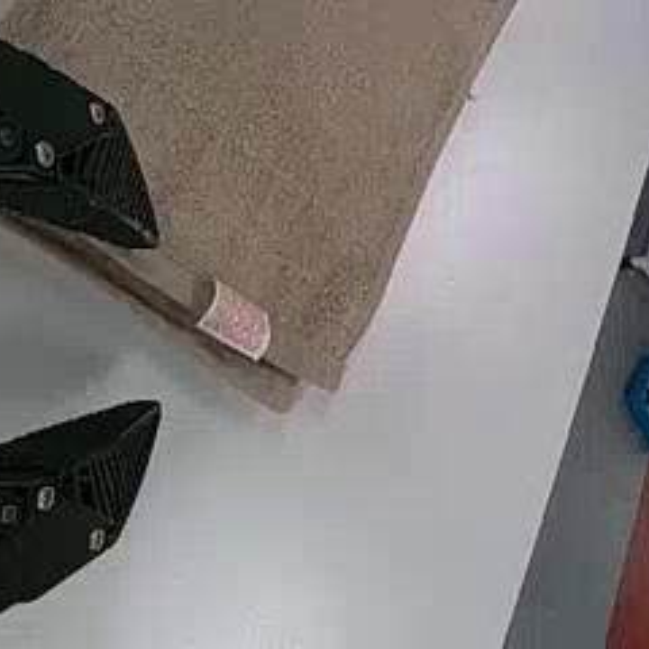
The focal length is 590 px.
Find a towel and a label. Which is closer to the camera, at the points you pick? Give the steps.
Towel: pixel (285, 150), depth ≈ 24.6 cm
Label: pixel (233, 320), depth ≈ 20.9 cm
Depths: 20.9 < 24.6
Answer: label
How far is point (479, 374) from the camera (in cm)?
31.3
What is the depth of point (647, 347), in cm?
193.4
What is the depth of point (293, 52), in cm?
25.3
